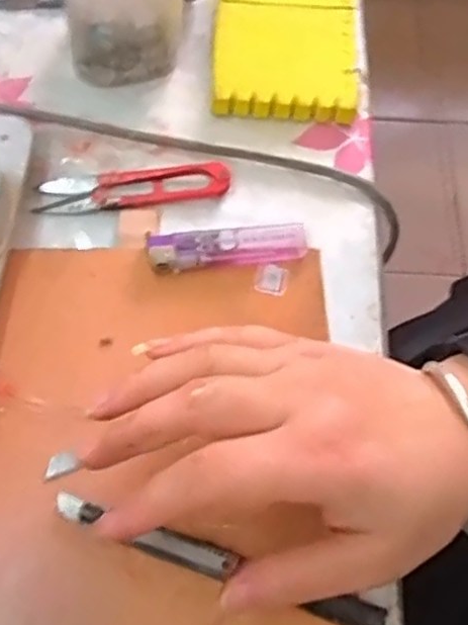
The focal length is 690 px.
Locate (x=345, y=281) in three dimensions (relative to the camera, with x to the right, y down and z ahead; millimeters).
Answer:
(55, -16, 348)

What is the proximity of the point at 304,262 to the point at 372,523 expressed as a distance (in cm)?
13.5

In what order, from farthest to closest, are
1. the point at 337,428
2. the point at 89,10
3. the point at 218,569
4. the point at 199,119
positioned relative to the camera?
the point at 199,119 > the point at 89,10 > the point at 218,569 > the point at 337,428

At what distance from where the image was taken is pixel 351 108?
37.3cm

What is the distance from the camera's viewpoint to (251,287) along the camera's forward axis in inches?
13.41

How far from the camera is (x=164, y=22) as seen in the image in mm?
352

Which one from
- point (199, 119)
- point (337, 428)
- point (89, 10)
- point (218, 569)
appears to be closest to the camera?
point (337, 428)

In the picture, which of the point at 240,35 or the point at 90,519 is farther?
the point at 240,35

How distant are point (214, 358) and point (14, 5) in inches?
10.95

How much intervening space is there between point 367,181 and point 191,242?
0.333 feet

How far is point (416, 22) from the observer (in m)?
1.454

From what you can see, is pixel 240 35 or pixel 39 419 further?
pixel 240 35

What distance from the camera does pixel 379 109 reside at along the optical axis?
4.608 feet

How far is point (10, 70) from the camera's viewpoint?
0.384 meters

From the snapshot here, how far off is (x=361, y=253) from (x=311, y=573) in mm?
164

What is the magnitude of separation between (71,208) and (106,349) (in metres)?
0.081

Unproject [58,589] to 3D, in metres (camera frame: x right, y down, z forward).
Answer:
(-0.071, 0.110, 0.282)

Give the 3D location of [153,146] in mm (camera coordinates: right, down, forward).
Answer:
(-44, -90, 366)

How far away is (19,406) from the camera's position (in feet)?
1.008

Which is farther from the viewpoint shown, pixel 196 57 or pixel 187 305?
pixel 196 57

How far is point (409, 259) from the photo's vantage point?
1.114 m

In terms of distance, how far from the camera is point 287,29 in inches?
15.46
